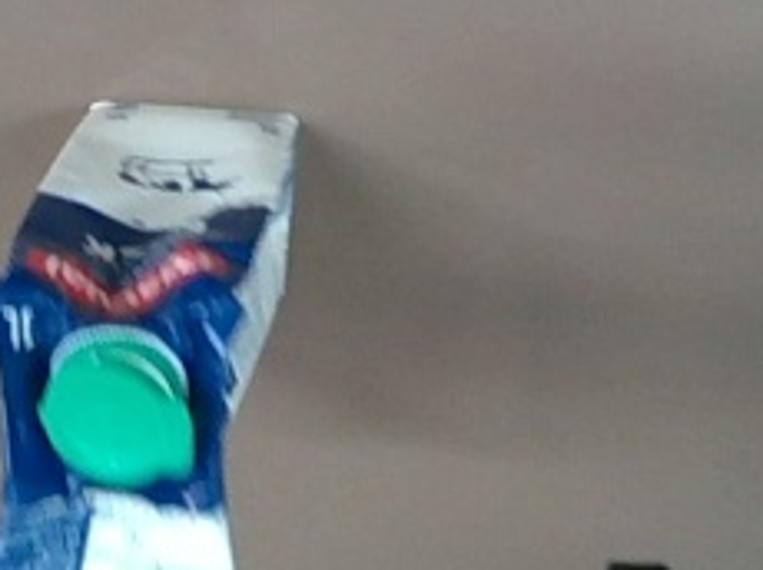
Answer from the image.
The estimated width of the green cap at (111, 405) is 0.033m.
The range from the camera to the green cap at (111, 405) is 0.287m.
